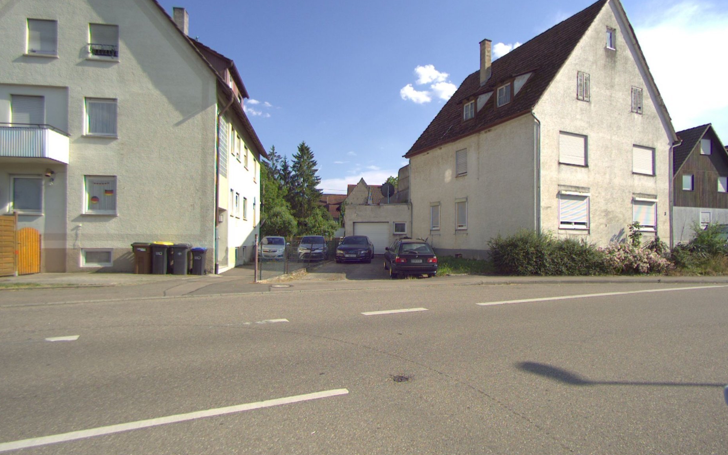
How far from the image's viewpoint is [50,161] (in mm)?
13657

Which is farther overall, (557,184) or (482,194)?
(482,194)

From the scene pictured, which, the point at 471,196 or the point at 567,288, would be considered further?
the point at 471,196

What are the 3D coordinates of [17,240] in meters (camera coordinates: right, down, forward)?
(-11.37, 0.42, 12.83)

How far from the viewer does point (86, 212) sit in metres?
13.9

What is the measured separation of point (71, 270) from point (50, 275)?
4.97ft

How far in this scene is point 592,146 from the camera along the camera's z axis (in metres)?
18.2

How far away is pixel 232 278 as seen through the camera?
12.3 metres

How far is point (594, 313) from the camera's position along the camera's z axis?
752 centimetres

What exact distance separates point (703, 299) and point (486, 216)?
10.1 metres

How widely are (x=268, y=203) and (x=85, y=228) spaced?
58813mm

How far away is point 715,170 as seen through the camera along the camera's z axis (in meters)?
30.7

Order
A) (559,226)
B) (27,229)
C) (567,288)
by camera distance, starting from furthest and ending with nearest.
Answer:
(559,226)
(27,229)
(567,288)

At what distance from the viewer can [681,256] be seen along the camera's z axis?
16169 millimetres

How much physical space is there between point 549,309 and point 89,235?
14.8 metres

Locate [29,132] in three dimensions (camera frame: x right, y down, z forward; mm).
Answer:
(-10804, -2960, 12646)

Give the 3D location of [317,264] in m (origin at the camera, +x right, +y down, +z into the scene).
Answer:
(-2.21, 1.71, 18.37)

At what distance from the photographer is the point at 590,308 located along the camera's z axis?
7.92 m

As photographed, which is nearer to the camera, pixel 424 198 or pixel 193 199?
pixel 193 199

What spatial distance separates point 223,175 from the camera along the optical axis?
16.7 m

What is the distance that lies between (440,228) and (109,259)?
15.8 m

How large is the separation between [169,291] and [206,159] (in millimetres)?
6533

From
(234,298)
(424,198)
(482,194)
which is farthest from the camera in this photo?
(424,198)
